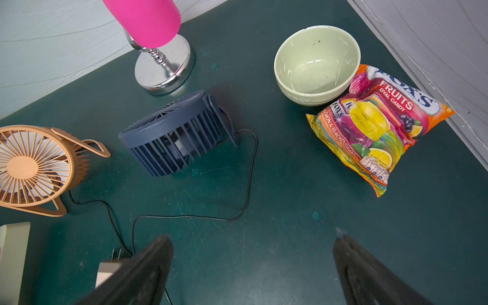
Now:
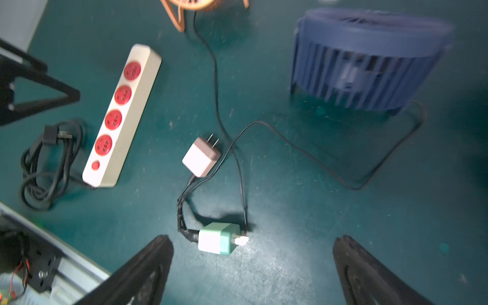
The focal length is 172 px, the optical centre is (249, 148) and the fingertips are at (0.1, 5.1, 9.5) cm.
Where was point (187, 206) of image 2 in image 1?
out of view
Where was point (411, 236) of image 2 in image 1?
[293, 222]
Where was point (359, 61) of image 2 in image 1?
[175, 135]
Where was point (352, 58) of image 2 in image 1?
[168, 138]
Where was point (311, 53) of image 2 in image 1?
[142, 153]
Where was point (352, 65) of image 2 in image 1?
[173, 140]
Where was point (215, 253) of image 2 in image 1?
out of view
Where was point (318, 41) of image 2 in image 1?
[139, 144]
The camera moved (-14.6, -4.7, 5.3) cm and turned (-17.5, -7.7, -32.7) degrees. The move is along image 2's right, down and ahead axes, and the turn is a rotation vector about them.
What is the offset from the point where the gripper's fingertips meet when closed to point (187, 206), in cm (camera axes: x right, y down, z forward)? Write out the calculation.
Match in image 1: out of view, so can't triangulate
Depth by eye ~ 28.3 cm
Right of the camera ~ -10.3 cm
Down from the camera ~ 8.9 cm
Offset = (right, down, depth) - fingertips = (-10.3, 8.9, 28.3) - (0.1, 5.1, 9.5) = (-10.4, 3.8, 18.8) cm
Between the fingers? no
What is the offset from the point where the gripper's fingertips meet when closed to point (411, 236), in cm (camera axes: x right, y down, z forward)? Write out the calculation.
Match in image 1: (293, 222)
Lens distortion: small
With the camera's turn undone = (293, 222) rotated by (17.5, 7.7, 32.7) degrees = (281, 186)
Parallax in x = 281 - 411 = -130 px
Pixels from centre = 281 - 249 = 32 px
Depth = (focal length * move right - pixels from centre * move ahead) / parallax = (172 * (-14.6) - 32 * 5.3) / (-130) = (-2511.2 - 169.6) / (-130) = -2680.8 / (-130) = 20.6 cm
Right of the camera ~ 19.5 cm
Down from the camera ~ 9.9 cm
Offset = (right, down, depth) - fingertips = (19.5, 9.9, 20.6) - (0.1, 5.1, 9.5) = (19.4, 4.8, 11.1) cm
Between the fingers? no
